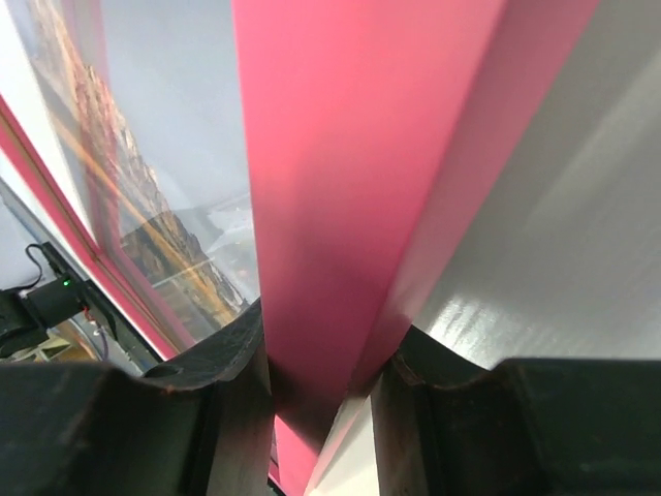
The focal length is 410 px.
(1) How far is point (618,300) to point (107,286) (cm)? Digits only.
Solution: 52.5
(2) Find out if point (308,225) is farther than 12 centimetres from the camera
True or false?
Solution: False.
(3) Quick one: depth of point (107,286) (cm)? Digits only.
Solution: 49.1
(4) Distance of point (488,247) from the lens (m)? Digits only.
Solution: 0.109
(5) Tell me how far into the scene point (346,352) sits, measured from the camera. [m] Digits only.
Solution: 0.080
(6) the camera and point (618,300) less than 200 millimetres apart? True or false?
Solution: True.
